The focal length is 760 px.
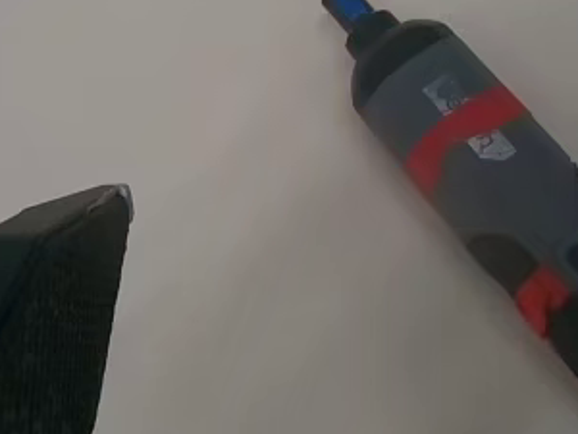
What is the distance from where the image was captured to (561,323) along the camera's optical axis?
0.158m

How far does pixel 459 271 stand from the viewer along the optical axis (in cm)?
19.2

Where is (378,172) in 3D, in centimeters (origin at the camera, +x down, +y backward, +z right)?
(-1.2, -20.3, 2.4)

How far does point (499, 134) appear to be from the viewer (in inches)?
6.64

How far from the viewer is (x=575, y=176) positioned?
0.548ft

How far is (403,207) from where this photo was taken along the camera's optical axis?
0.200 m

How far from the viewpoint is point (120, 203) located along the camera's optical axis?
102 mm

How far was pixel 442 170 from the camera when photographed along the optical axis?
0.567 ft

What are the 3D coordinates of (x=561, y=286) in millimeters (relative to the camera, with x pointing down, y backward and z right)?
(14, -158, 57)

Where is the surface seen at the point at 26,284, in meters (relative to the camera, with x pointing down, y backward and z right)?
(0.006, -0.072, -0.024)

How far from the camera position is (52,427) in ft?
0.257

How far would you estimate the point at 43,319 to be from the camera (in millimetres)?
75
